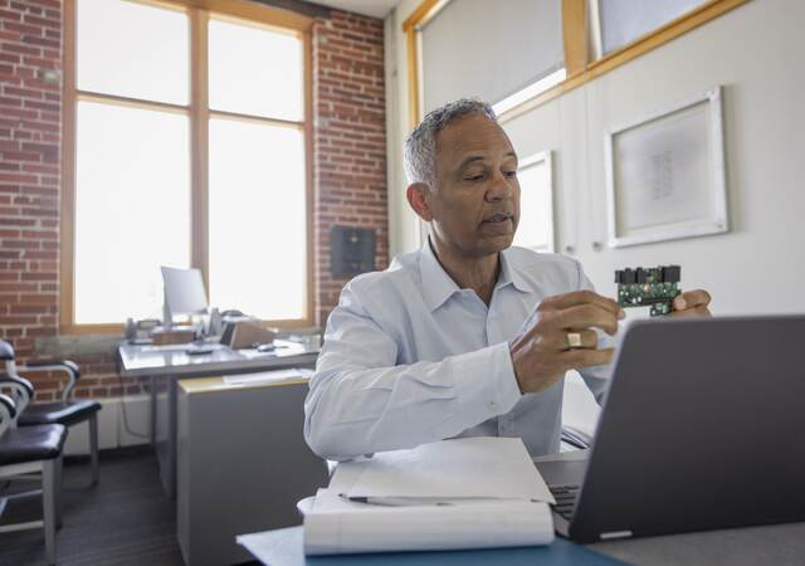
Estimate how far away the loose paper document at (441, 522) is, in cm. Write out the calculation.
Edges: (302, 522), (551, 514)
Physical span ≈ 24.1 cm
Apparent span = sqrt((551 - 302)^2 + (522 - 514)^2) = 249 px
Focal length ≈ 540 px
Depth = focal length * physical span / apparent span = 540 * 24.1 / 249 = 52.3 cm
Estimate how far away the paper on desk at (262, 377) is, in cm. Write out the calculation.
Edges: (222, 381), (313, 372)
Physical span ≈ 39.6 cm
Apparent span = sqrt((313 - 222)^2 + (381 - 372)^2) = 91 px
Depth = focal length * physical span / apparent span = 540 * 39.6 / 91 = 235.0 cm
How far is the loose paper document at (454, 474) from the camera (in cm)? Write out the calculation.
Edges: (330, 477), (543, 477)
Physical span ≈ 26.6 cm
Apparent span = 543 - 330 = 213 px
Depth = focal length * physical span / apparent span = 540 * 26.6 / 213 = 67.4 cm
